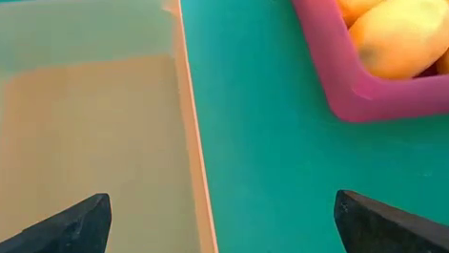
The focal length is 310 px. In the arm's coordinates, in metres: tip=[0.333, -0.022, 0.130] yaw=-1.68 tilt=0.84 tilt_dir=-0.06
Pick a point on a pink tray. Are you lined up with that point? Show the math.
Pink tray: at (367, 98)
Going straight down, the gripper lands at: (212, 246)
Offset right in the picture ≈ 0.118 m
Offset up in the picture ≈ 0.108 m
Picture right, in the arm's axes = (cos(yaw), sin(yaw)) = (cos(-1.68), sin(-1.68)) = (-0.109, -0.994)
Picture up, in the arm's axes = (-sin(yaw), cos(yaw)) = (0.994, -0.109)
Move = offset right × picture right + offset up × picture up = 0.118 × (-0.109, -0.994) + 0.108 × (0.994, -0.109) = (0.094, -0.129) m
Target = tip + move = (0.333, -0.022) + (0.094, -0.129) = (0.427, -0.151) m
Distance to move = √(0.094² + (-0.129)²) = 0.160 m
Lined up (within 0.02 m)? 0.160 ≥ 0.02, so no
